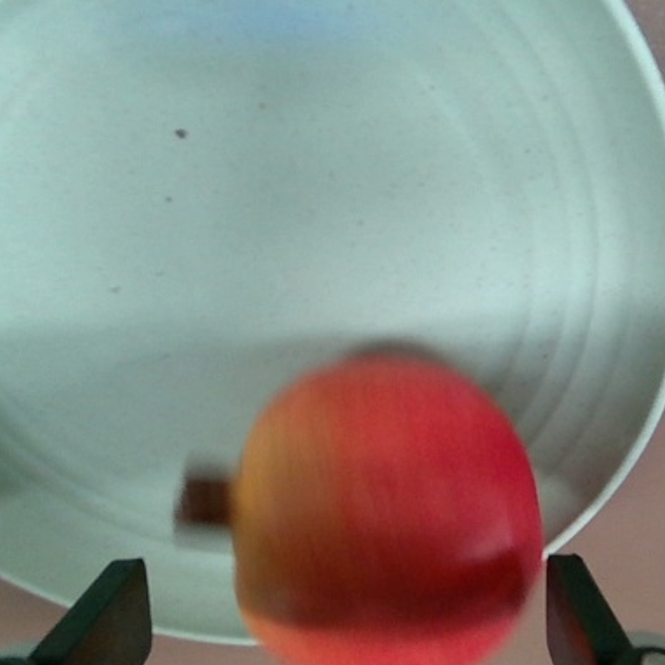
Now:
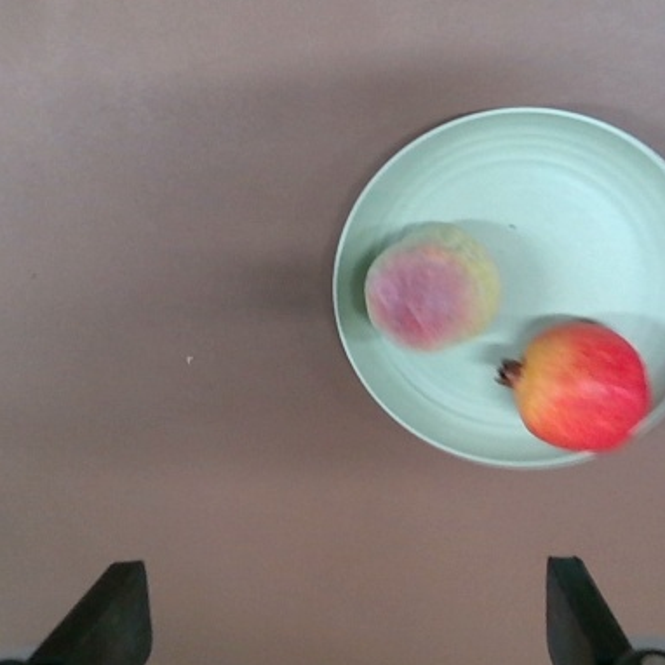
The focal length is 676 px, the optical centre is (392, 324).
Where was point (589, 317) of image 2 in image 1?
[399, 336]
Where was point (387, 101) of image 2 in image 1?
out of view
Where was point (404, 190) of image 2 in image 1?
out of view
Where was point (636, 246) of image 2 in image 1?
[491, 162]
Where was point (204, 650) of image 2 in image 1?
out of view
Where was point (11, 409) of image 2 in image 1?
out of view
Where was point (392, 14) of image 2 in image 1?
out of view
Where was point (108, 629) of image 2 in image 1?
on the gripper
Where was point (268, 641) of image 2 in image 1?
out of view
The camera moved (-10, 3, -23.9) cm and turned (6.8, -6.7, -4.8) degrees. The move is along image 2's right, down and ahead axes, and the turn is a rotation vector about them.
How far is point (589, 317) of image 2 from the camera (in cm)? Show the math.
In image 1: (399, 336)
Lens distortion: small
Corrected for the turn = (399, 336) rotated by (-6.8, 6.7, 4.8) degrees = (474, 421)
Disparity in x = 474 - 589 = -115 px
Pixels from centre = 474 - 392 = 82 px
Depth = (focal length * move right - pixels from centre * move ahead) / disparity = (676 * (-10) - 82 * (-23.9)) / (-115) = (-6760 - (-1959.8)) / (-115) = -4800.2 / (-115) = 41.7 cm
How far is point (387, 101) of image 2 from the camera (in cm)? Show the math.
In image 1: out of view, so can't triangulate
Depth ≈ 39.8 cm
